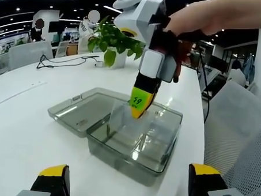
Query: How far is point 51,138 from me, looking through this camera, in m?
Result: ~0.181 m
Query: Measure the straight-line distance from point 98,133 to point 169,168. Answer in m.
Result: ~0.130 m
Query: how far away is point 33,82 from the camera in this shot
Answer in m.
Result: ~0.398 m
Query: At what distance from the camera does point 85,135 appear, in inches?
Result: ~6.4 in
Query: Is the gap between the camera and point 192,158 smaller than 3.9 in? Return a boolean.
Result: False
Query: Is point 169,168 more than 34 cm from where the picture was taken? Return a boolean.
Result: False
